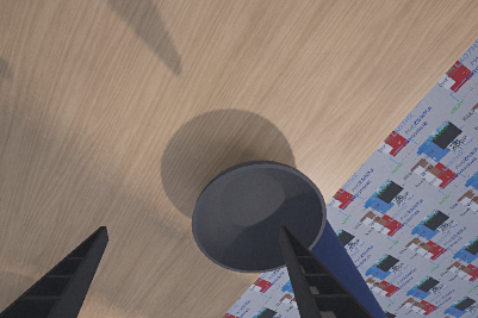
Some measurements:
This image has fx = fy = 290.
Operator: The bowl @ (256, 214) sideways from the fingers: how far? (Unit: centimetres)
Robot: right: 5.2 centimetres
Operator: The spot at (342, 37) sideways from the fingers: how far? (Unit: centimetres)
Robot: right: 10.4 centimetres
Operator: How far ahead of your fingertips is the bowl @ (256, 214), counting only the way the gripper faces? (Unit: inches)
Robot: ~3.4 inches
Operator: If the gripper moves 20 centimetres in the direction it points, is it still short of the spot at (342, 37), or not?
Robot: no
